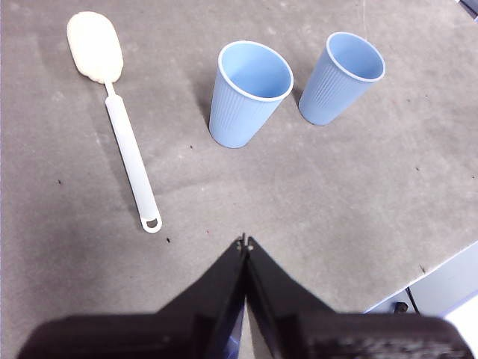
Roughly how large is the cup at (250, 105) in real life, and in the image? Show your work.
Physical size ≈ 11.7 cm
Edges: (245, 144), (259, 43)
Size in pixels = √((259 − 245)² + (144 − 43)²) = 102 px
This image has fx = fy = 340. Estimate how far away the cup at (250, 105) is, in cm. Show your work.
Depth = focal length × physical size ÷ size in pixels = 340 × 11.7 ÷ 102 = 39.0 cm
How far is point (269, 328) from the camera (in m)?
0.08
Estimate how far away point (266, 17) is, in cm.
58.6
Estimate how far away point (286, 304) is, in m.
0.08
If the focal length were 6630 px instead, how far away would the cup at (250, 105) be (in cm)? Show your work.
Depth = focal length × physical size ÷ size in pixels = 6630 × 11.7 ÷ 102 = 760.5 cm
